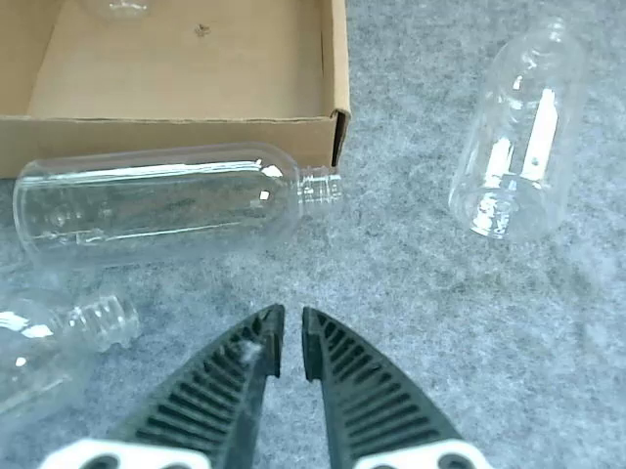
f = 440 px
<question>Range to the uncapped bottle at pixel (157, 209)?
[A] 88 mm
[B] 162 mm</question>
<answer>B</answer>
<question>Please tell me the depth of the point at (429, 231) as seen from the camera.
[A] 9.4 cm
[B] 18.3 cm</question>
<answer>B</answer>
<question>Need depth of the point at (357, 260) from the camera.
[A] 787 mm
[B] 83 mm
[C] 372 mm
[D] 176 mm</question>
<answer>D</answer>
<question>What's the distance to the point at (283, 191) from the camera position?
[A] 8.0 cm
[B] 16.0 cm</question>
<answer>B</answer>
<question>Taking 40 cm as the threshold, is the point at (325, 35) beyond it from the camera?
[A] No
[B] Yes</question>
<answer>A</answer>
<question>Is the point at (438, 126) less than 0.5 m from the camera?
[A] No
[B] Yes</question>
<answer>B</answer>
